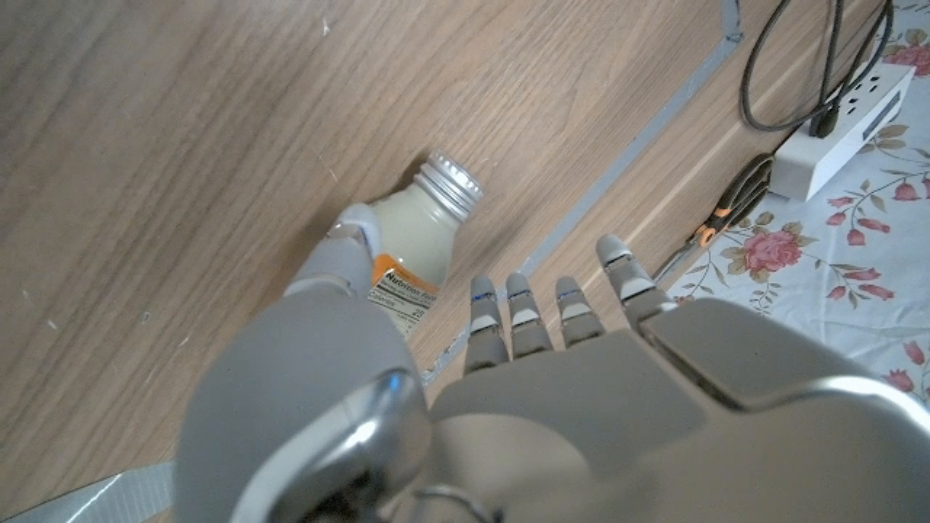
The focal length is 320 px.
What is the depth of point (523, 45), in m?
0.199
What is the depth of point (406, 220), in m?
0.173
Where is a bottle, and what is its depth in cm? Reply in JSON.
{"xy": [425, 211], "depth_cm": 17.6}
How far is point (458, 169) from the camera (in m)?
0.172
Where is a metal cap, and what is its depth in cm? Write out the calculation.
Pixel: (443, 179)
Opposite edges: (424, 162), (474, 205)
Apparent size = √((474 - 424)² + (205 - 162)²) = 66 px
Physical size ≈ 3.5 cm
Distance = focal length × physical size / apparent size = 320 × 3.5 / 66 = 17.0 cm
